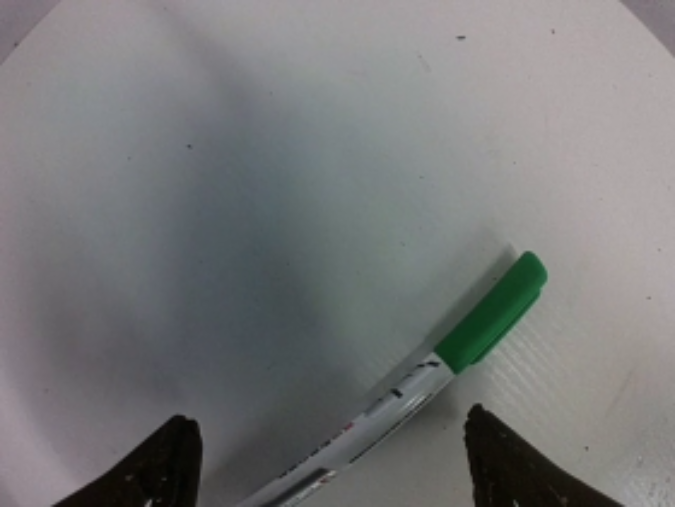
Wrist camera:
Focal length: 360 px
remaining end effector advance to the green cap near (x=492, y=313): 17 millimetres
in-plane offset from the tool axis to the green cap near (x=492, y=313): 44 millimetres to the right and 30 millimetres up
